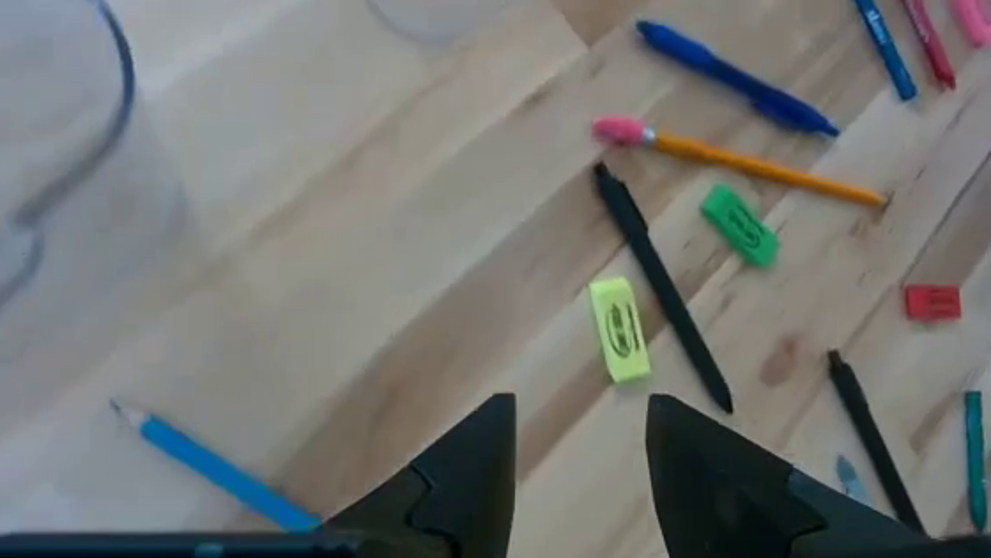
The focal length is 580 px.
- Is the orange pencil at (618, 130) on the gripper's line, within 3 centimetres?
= no
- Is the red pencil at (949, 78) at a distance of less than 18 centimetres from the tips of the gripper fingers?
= no
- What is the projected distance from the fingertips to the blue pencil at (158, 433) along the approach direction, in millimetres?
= 90
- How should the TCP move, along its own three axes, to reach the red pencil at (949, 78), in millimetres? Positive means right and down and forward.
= (270, -81, 327)
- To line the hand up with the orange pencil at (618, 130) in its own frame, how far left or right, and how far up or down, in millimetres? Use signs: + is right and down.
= (30, -48)
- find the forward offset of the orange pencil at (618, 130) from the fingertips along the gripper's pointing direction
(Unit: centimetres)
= 21.6
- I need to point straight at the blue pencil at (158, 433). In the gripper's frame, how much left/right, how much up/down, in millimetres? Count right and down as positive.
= (-154, 56)
